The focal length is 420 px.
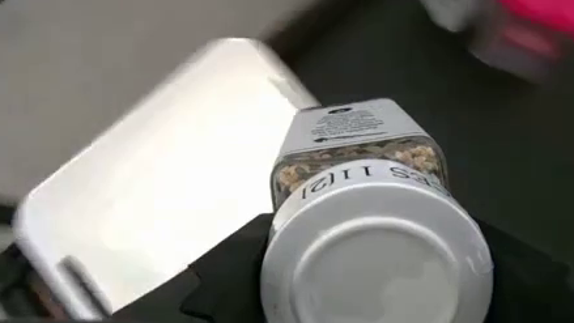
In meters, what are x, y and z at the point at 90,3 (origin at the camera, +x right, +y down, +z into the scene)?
(-0.613, -0.497, 1.391)

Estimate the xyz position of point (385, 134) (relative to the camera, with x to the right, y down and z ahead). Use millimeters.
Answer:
(25, -7, 108)

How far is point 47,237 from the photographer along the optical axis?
291 mm

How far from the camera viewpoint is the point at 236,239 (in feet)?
0.294

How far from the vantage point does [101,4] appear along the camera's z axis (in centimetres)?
138.5

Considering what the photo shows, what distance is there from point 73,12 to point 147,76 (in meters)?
0.334

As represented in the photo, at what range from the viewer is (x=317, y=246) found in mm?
78

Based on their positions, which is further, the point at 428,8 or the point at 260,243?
the point at 428,8

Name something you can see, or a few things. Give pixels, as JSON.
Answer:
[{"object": "clear white-capped jar", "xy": [360, 162]}]

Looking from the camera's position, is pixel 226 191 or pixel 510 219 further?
pixel 510 219

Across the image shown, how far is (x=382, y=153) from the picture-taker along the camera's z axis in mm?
99

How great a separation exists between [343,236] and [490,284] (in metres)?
0.032

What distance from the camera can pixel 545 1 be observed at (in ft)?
0.882

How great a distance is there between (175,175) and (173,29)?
1156 mm

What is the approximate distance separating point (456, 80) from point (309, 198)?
1.022 ft

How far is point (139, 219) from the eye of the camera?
289 mm

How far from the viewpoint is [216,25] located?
4.341 feet

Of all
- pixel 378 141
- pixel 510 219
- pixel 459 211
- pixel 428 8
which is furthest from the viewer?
pixel 428 8
